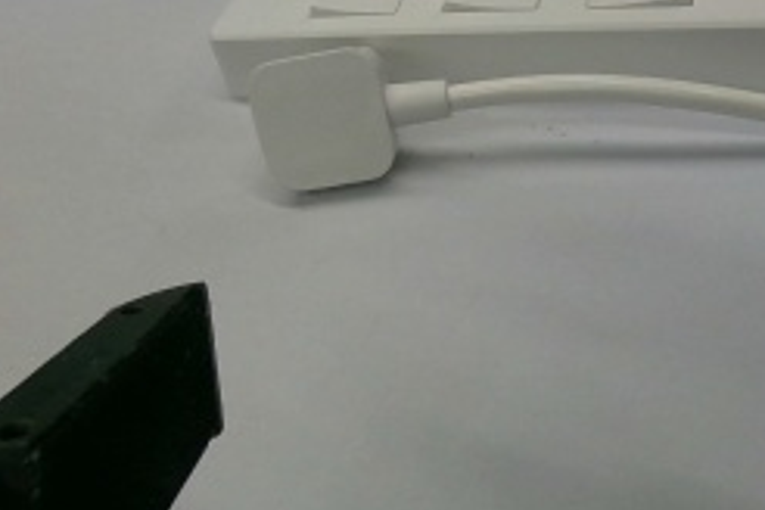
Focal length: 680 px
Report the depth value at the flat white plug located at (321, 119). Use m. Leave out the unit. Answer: 0.182
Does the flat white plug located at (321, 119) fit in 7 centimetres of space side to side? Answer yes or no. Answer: Yes
